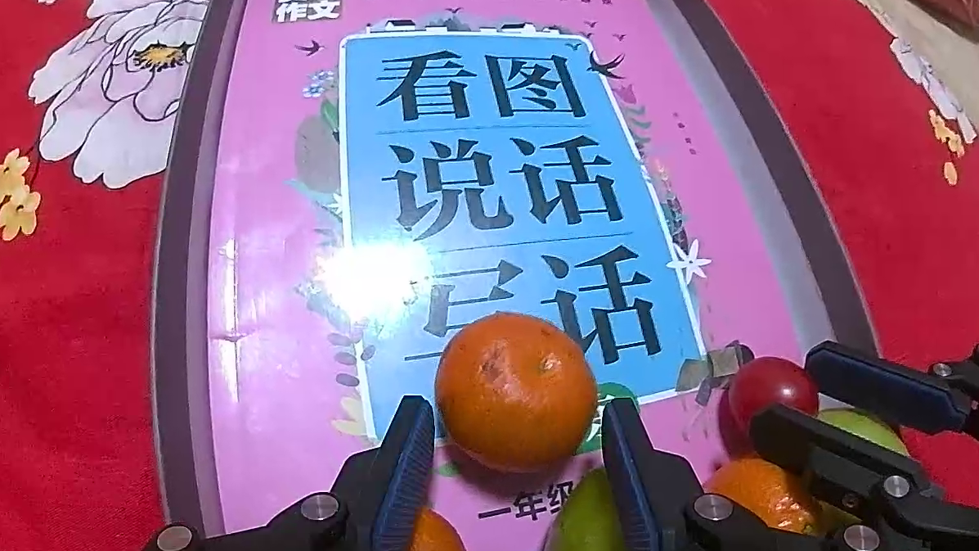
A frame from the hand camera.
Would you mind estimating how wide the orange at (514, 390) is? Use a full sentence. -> To grasp the orange at (514, 390), the gripper must open about 4.2cm.
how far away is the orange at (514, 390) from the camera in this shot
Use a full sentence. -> The camera is separated from the orange at (514, 390) by 11.8cm.
